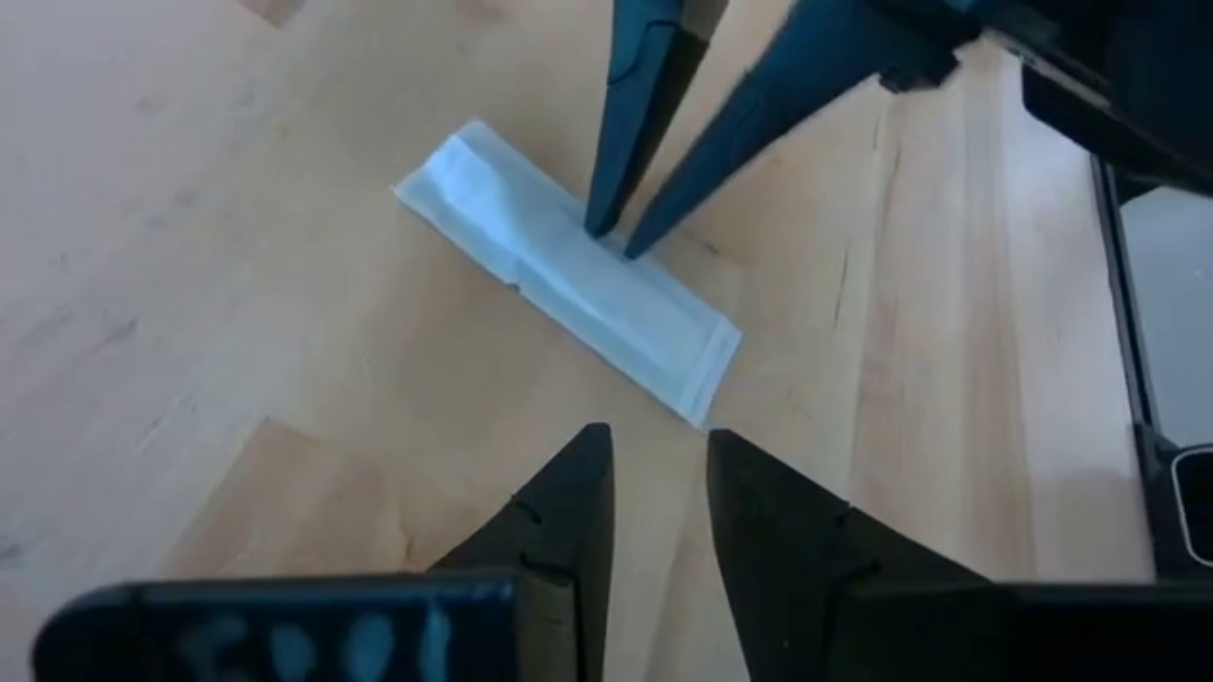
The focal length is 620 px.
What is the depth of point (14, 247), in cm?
10.1
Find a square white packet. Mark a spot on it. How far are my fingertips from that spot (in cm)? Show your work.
Where the fingertips would meet: at (668, 454), depth ≈ 11.0 cm
Square white packet: at (486, 197), depth ≈ 14.6 cm
Forward = object depth - fingertip depth = 14.6 - 11.0 = 3.6 cm
Right of the fingertips ≈ -4.0 cm
Down from the fingertips ≈ -5.5 cm
Distance = sqrt(forward^2 + right^2 + down^2) = sqrt(3.6^2 + (-4.0)^2 + (-5.5)^2) = 7.7 cm
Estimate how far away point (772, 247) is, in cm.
18.6
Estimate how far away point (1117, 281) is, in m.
0.29
